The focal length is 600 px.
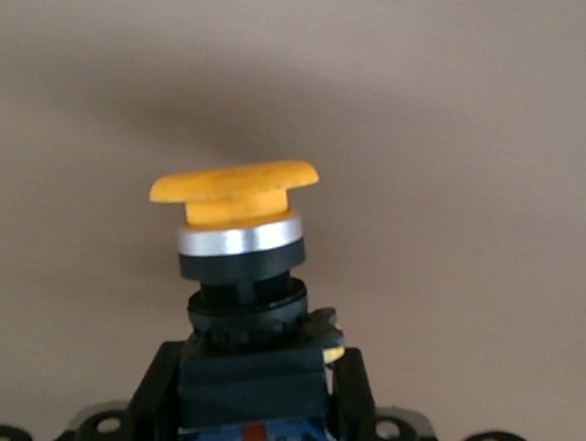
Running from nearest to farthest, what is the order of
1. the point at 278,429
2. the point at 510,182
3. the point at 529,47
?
the point at 278,429 → the point at 529,47 → the point at 510,182

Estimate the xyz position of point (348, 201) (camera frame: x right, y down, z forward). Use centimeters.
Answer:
(2.8, -1.0, 30.3)

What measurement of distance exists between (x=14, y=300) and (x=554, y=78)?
11.49 inches

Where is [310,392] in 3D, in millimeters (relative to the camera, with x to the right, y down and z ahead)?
(4, 37, 135)

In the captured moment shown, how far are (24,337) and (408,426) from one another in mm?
251

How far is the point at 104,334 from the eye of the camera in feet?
1.038

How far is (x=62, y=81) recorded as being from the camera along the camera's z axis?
0.275 metres

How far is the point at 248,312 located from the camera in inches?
5.52

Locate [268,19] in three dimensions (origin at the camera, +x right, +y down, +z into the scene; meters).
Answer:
(-0.011, -0.094, 0.272)

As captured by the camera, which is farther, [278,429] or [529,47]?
[529,47]

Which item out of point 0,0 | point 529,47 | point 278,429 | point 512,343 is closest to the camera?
point 278,429

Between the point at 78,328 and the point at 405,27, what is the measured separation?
0.729 feet

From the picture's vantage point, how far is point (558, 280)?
12.79 inches

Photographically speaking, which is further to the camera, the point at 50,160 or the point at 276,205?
the point at 50,160

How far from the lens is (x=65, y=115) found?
0.280 meters

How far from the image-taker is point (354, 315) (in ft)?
1.060

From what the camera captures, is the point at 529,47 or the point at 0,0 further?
the point at 529,47

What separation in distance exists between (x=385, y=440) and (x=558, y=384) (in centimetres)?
26.9

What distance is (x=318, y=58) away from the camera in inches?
11.00

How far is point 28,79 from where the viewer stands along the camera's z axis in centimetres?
27.4

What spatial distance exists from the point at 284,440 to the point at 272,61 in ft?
0.613

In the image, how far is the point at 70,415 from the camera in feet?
1.083

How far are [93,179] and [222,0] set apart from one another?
0.105m
